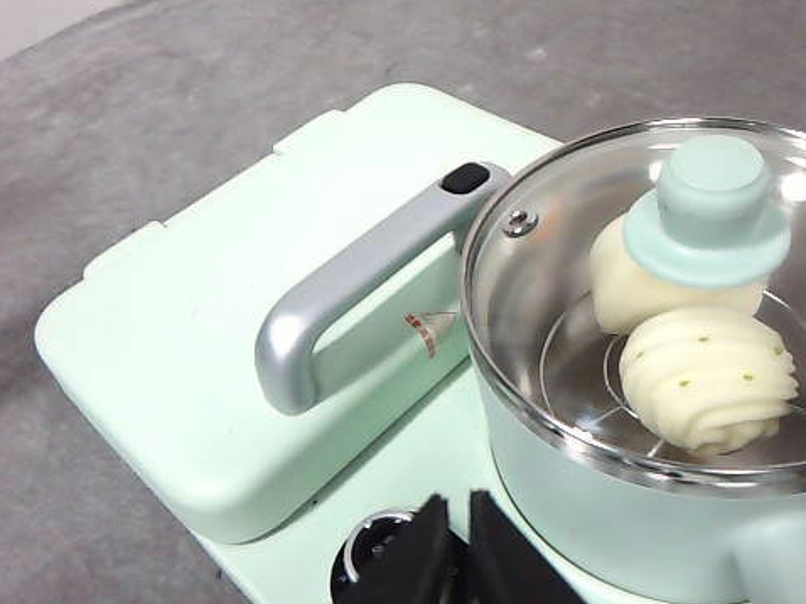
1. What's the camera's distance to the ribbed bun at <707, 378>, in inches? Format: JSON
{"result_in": 9.8}
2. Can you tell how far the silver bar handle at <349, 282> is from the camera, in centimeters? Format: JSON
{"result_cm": 29.0}
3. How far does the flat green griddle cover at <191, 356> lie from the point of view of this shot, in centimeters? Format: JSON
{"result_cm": 32.4}
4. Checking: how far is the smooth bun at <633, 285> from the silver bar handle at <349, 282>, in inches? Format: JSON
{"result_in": 4.2}
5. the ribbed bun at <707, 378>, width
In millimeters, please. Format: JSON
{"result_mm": 56}
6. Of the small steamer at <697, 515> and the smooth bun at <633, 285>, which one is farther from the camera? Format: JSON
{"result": "smooth bun"}
